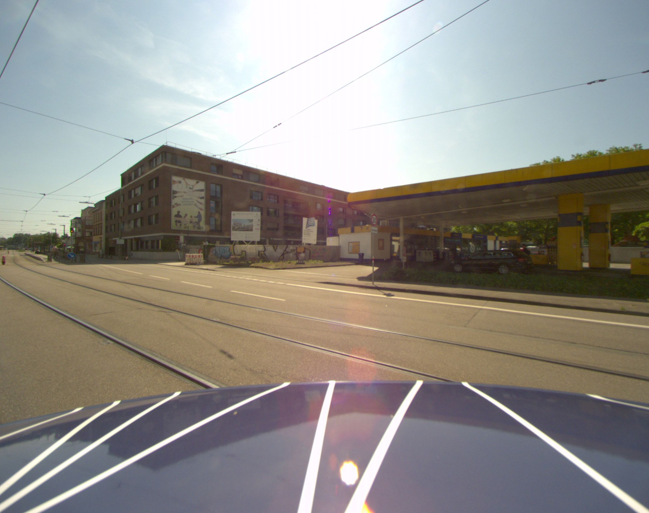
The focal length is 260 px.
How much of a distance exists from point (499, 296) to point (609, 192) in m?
11.1

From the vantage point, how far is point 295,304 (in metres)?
8.18

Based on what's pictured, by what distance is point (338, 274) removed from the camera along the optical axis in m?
18.1

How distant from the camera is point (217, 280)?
577 inches

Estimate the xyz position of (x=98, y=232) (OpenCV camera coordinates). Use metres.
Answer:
(-62.25, -6.47, 73.01)

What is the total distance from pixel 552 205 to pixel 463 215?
6450mm

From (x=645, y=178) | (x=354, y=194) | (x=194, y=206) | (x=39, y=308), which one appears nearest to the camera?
(x=39, y=308)

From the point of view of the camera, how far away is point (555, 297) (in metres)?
8.85

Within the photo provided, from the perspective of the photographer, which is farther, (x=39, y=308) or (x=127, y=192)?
(x=127, y=192)

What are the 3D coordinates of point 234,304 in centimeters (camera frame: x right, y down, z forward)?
(-279, 148, 807)

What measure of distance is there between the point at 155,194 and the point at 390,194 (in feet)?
134

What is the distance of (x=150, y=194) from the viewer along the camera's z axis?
43465 mm

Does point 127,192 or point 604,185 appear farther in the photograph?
point 127,192

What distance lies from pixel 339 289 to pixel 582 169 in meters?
11.9

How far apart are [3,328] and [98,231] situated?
89.1m

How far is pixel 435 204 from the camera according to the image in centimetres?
1793

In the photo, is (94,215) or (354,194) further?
(94,215)

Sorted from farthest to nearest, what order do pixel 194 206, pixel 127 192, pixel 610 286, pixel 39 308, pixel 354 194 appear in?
1. pixel 354 194
2. pixel 127 192
3. pixel 194 206
4. pixel 610 286
5. pixel 39 308

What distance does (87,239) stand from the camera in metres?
80.7

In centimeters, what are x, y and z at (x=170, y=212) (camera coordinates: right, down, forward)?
(-2354, -678, 4026)

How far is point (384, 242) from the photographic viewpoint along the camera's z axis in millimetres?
25096

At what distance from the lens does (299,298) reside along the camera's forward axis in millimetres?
9288

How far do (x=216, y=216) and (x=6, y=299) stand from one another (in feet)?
126
